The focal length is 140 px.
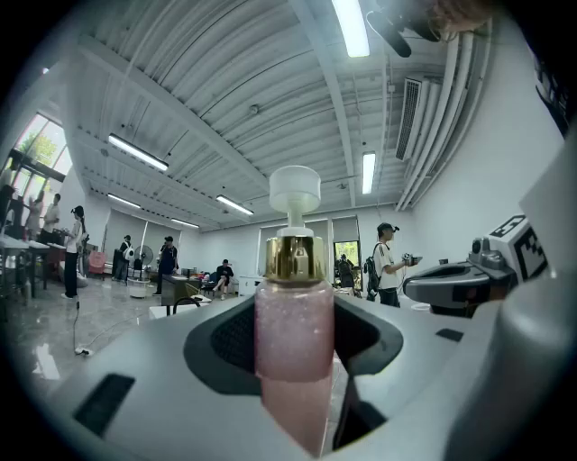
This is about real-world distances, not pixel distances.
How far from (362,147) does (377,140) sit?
10.05 inches

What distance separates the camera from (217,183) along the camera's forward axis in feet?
9.272

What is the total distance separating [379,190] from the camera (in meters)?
2.921

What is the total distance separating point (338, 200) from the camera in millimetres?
3546

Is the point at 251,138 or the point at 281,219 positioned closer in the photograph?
the point at 251,138

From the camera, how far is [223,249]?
5.155 meters

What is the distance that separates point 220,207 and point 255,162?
2.196 metres

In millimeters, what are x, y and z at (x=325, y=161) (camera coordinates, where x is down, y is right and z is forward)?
(-1205, 609, 2253)

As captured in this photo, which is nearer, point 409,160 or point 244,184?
point 409,160

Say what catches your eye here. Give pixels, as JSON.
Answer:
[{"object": "bottle", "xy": [293, 341]}]

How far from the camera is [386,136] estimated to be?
155.6 centimetres

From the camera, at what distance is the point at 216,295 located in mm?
3780

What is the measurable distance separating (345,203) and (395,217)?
1.413 m

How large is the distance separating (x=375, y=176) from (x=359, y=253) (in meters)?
2.005

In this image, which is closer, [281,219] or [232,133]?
[232,133]

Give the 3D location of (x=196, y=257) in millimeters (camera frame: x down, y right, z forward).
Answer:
(1203, -4040, 4993)

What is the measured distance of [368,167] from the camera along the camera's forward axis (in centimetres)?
184.6

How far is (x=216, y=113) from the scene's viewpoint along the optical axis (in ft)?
4.363
